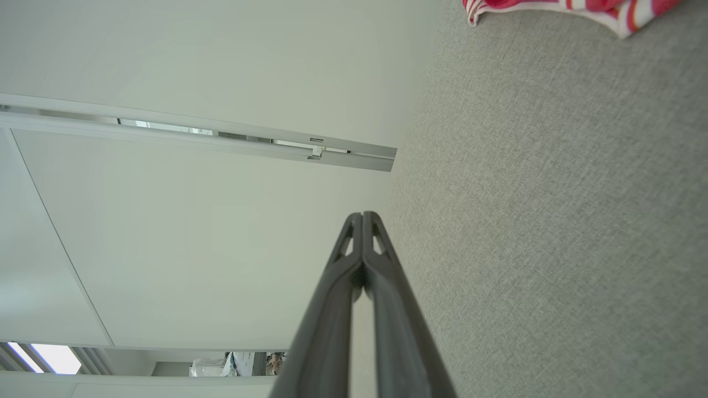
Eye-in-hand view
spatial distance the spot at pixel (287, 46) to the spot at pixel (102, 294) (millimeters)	1106
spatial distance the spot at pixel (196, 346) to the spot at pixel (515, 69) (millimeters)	1496
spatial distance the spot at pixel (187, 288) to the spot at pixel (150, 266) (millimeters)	151
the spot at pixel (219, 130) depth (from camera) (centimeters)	71.4
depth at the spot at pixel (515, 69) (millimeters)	190
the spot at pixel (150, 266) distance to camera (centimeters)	93.7
